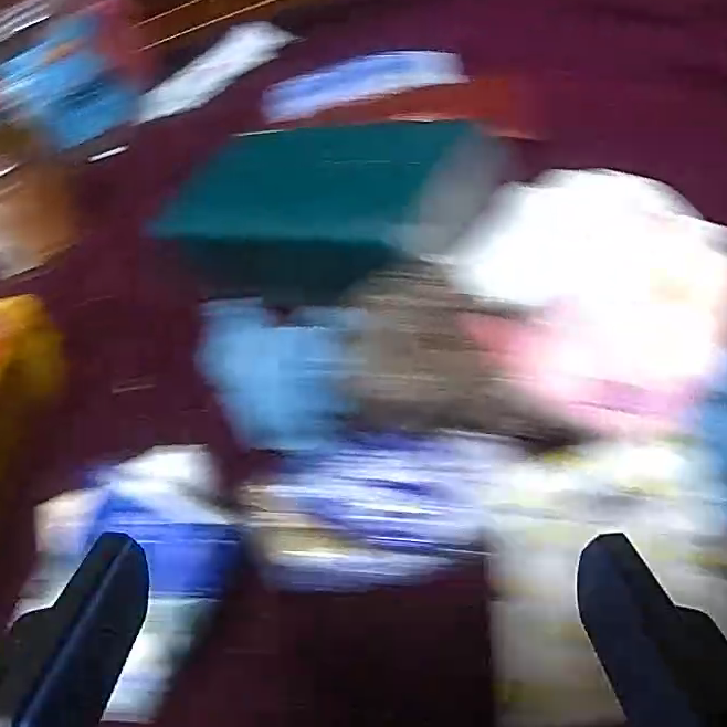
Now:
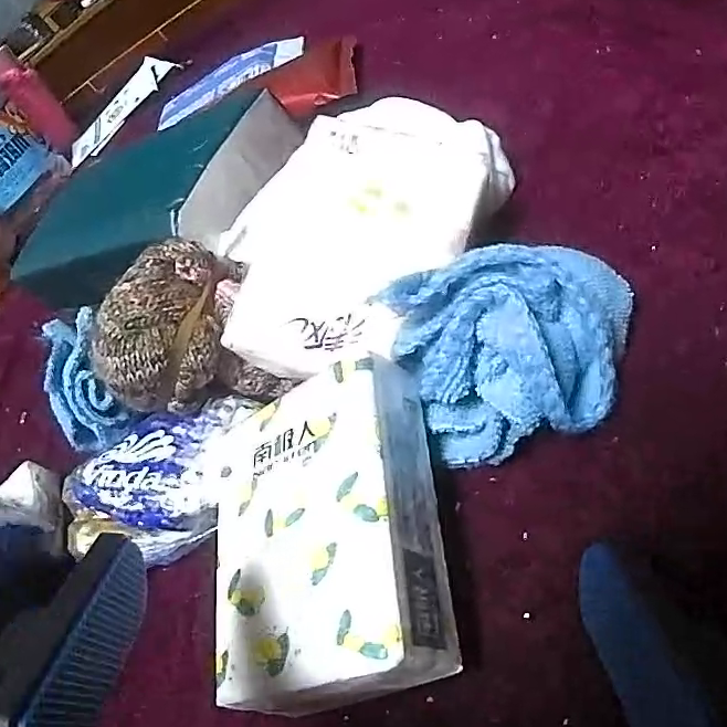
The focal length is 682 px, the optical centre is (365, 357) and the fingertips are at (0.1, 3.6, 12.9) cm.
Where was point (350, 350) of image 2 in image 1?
[651, 420]
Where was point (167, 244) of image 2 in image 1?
[414, 263]
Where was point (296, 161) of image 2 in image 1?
[527, 208]
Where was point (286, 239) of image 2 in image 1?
[563, 294]
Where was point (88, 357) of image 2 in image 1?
[334, 362]
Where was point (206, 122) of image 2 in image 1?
[403, 135]
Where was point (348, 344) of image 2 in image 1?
[644, 413]
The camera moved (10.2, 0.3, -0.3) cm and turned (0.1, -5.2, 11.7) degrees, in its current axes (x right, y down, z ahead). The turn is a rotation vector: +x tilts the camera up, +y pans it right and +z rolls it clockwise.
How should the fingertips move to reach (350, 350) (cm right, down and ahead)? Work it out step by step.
Match in image 1: (651, 420)
Lens distortion: significant, but it mostly cancels in the depth
Without the rotation = (651, 420) rotated by (-0.1, 5.2, -11.7) degrees = (734, 356)
Disparity in x = 734 - 350 = 384 px
Pixels from centre = 734 - 365 = 369 px
Depth = (focal length × move right - pixels from centre × move ahead) / disparity = (682 × 10.2 - 369 × (-0.3)) / 384 = (6956.4 - (-110.7)) / 384 = 7067.1 / 384 = 18.4 cm
Right of the camera = (x - centre x) × depth / focal length = (350 - 365) × 18.4 / 682 = -0.4 cm
Down from the camera = (y - centre y) × depth / focal length = (350 - 357) × 18.4 / 682 = -0.2 cm
Offset = (right, down, depth) - fingertips = (-0.4, -0.2, 18.4) - (0.1, 3.6, 12.9) = (-0.5, -3.8, 5.5) cm
Between the fingers? no
